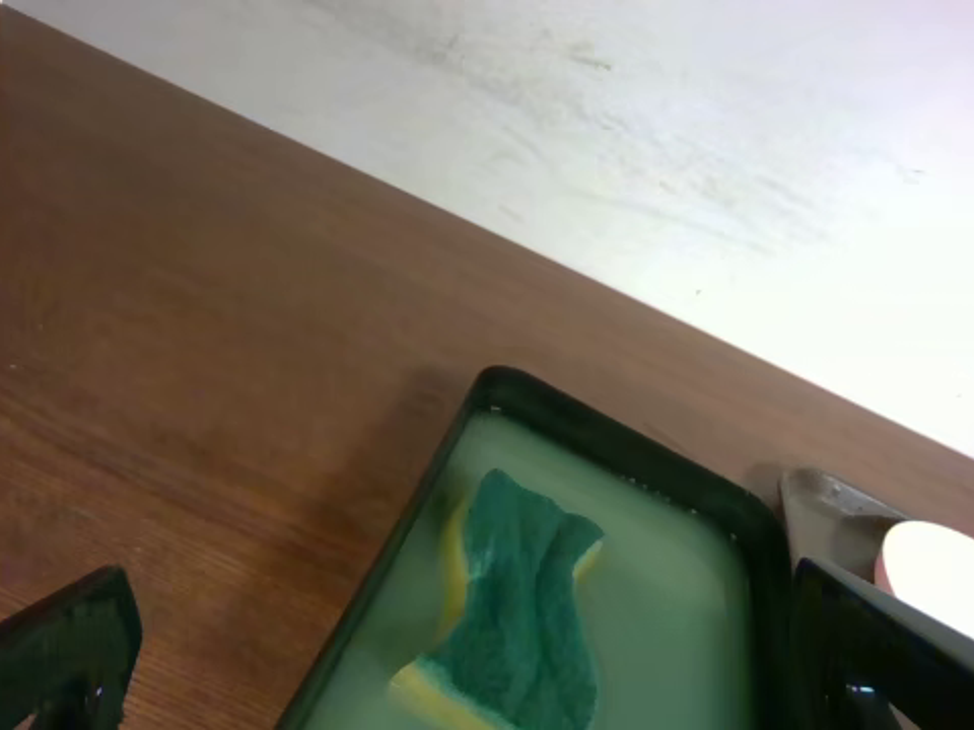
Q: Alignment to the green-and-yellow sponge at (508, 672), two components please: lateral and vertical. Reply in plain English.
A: Approximately 1.6 cm to the right and 13.5 cm down.
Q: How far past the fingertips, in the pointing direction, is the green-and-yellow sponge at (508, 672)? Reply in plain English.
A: Something like 9.7 cm.
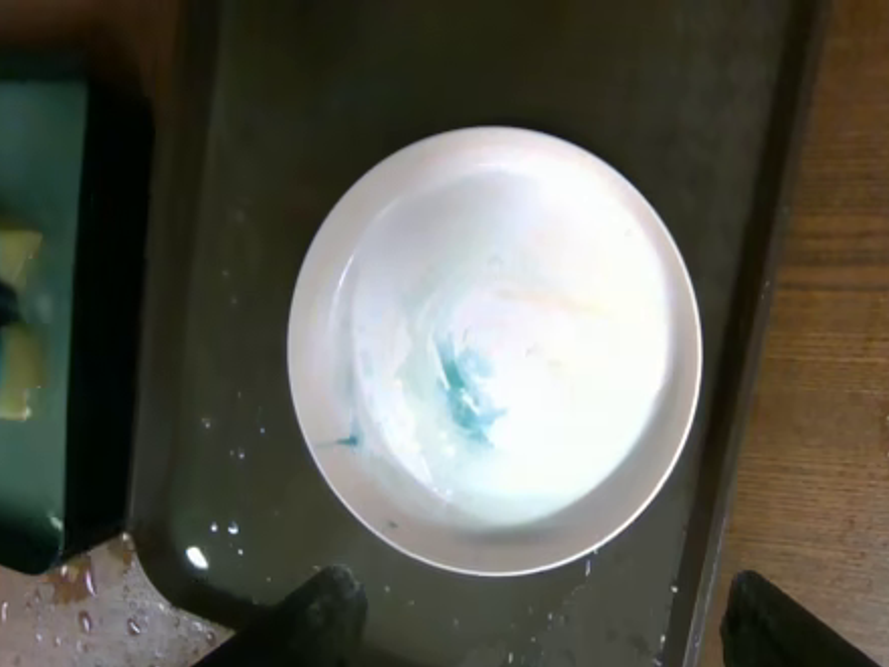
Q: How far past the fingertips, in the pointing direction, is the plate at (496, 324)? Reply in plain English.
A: Something like 19.7 cm.
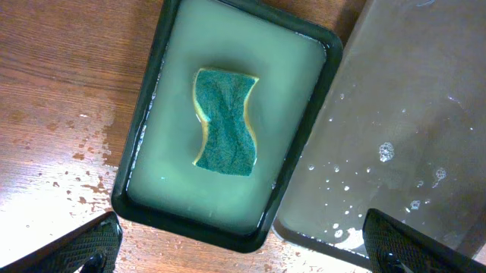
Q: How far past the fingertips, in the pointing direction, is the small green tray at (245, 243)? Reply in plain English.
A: Something like 15.8 cm.
